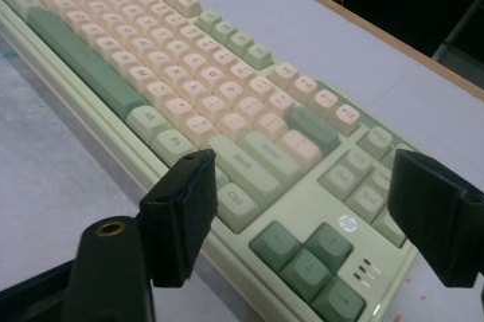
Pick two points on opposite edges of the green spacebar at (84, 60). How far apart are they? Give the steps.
Real span ≈ 1.8 cm
Opposite edges: (73, 72), (93, 52)
Span in pixels = √((93 - 73)² + (72 - 52)²) = 28 px
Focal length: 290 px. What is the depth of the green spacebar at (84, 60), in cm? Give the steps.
Depth = focal length × real span / span in pixels = 290 × 1.8 / 28 = 18.6 cm
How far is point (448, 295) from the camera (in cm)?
17.4
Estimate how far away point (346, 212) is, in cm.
16.2
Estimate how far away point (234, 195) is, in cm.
14.6
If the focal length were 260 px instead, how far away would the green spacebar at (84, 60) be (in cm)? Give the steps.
Depth = focal length × real span / span in pixels = 260 × 1.8 / 28 = 16.7 cm
